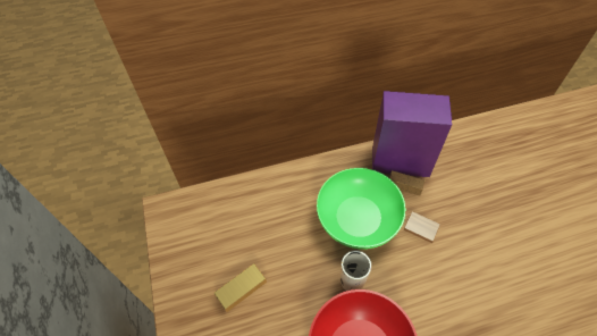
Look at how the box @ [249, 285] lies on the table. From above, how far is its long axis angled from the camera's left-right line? 38°.
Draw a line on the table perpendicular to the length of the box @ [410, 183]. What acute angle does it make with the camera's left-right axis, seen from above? 69°.
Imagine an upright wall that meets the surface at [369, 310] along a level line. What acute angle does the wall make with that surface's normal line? 46°.
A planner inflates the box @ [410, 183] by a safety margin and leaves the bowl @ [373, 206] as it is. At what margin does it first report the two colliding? 0.6 inches.
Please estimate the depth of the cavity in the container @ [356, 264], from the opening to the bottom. 2.6 inches.
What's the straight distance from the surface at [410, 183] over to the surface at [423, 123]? 5.4 inches.
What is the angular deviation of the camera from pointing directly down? 33°.
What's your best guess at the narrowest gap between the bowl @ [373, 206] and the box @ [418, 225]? 0.8 inches.
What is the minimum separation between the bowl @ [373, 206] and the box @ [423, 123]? 0.9 inches.
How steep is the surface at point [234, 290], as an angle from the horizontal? 0°.
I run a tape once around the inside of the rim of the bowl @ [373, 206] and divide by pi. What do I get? 5.7 inches.
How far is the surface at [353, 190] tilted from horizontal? 31°.
